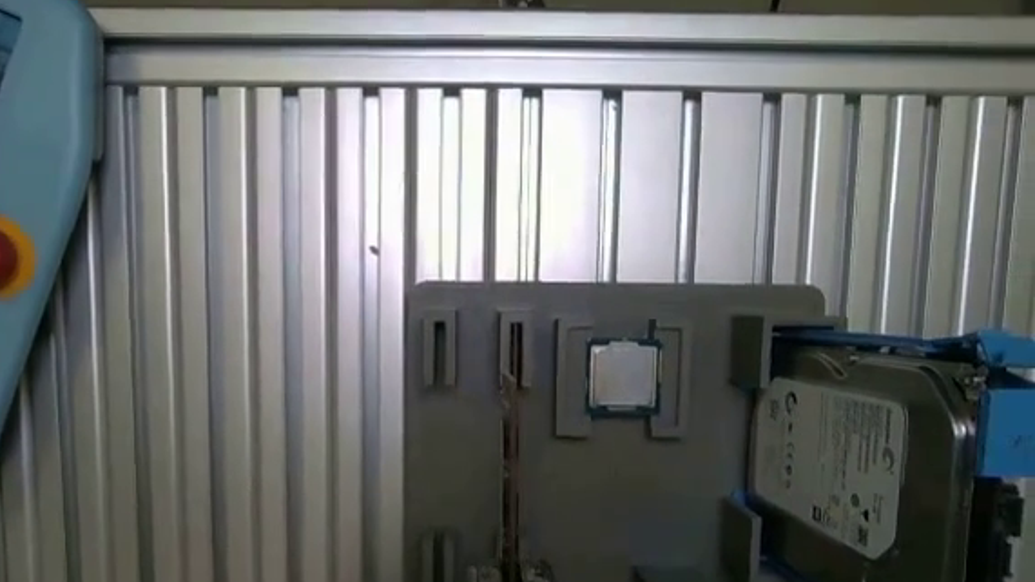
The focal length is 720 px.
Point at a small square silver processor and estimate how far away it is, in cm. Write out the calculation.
Location: (622, 367)
Opposite edges: (623, 339), (623, 414)
Span in the image = 414 − 339 = 75 px
Actual span ≈ 3.6 cm
Distance = focal length × actual span ÷ span in the image = 720 × 3.6 ÷ 75 = 34.6 cm
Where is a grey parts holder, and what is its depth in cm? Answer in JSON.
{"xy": [626, 485], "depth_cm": 36.2}
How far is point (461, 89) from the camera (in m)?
0.350
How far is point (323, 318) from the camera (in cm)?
36.2
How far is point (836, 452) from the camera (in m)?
0.278
